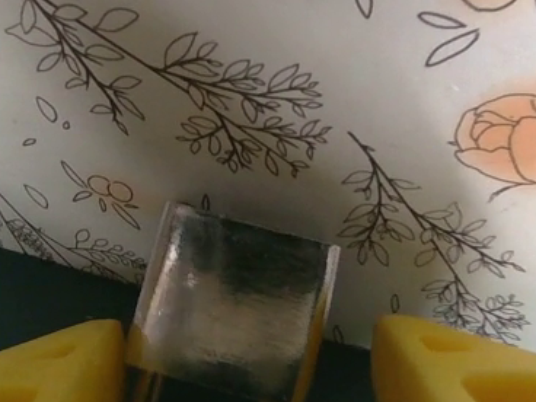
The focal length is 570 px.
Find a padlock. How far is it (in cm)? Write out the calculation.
Position in the image: (235, 287)
Endpoints: (128, 336), (309, 385)
Apparent size = √((309 - 128)² + (385 - 336)²) = 188 px
Real size ≈ 2.7 cm
Depth = focal length · real size / apparent size = 570 · 2.7 / 188 = 8.2 cm
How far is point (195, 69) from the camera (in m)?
0.084
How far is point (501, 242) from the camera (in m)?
0.093
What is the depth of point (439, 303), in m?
0.106
